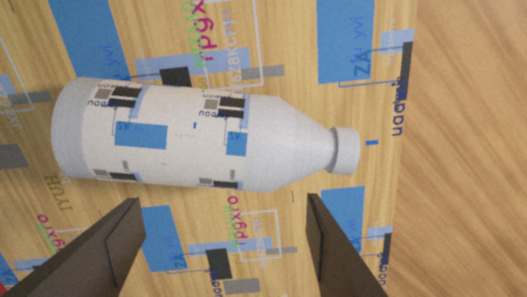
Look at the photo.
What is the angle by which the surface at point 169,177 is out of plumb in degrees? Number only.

63

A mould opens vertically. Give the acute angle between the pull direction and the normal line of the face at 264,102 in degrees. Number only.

77

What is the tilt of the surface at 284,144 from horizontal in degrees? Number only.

37

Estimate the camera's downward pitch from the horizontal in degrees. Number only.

64

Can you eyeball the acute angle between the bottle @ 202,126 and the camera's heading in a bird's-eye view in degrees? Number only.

82

